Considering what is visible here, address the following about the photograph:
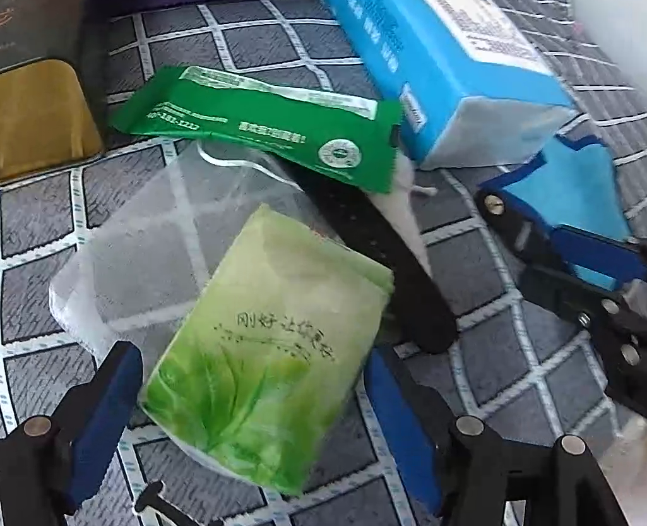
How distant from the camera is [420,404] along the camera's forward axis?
0.09m

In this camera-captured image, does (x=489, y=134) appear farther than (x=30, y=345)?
Yes

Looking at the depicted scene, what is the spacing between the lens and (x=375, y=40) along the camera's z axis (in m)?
0.18

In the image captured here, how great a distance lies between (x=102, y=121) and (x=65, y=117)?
0.075 ft

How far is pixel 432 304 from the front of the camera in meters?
0.14

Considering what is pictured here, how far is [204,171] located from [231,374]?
3.62 inches

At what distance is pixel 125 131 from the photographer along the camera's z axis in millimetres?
149

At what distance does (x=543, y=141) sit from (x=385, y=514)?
198 mm

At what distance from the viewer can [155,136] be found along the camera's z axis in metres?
0.16

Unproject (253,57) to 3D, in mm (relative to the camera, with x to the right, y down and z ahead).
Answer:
(-35, -113, 190)

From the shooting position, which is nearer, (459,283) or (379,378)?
(379,378)

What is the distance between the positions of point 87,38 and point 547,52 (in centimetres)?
36.8

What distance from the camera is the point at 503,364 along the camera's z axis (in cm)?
15.7

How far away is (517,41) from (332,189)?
0.14m

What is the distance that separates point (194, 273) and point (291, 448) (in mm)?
73

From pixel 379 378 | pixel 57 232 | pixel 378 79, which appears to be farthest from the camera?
pixel 378 79

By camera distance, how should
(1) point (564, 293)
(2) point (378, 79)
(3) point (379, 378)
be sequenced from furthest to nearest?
(2) point (378, 79) → (1) point (564, 293) → (3) point (379, 378)

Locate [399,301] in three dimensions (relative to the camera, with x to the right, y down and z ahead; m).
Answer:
(0.029, 0.014, 0.144)

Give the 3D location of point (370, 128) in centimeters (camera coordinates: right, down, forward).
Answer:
(2.2, -5.7, 16.0)

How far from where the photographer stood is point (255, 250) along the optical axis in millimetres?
114

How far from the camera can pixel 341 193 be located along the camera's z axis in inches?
6.16

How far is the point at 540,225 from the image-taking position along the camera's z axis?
0.19m

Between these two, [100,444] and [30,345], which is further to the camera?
[30,345]
